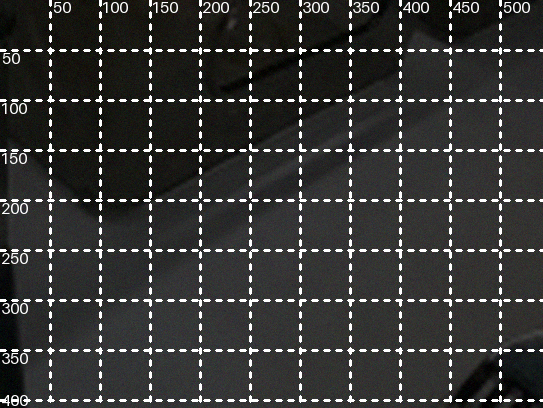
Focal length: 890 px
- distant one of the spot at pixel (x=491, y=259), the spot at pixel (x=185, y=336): the spot at pixel (x=491, y=259)
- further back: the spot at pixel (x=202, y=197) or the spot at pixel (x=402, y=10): the spot at pixel (x=402, y=10)
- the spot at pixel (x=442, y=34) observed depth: 37.5 cm
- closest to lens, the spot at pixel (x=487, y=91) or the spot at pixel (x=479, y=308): the spot at pixel (x=479, y=308)
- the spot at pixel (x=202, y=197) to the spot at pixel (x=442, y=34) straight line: 15.7 cm
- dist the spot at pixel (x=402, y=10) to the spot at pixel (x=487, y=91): 5.7 cm
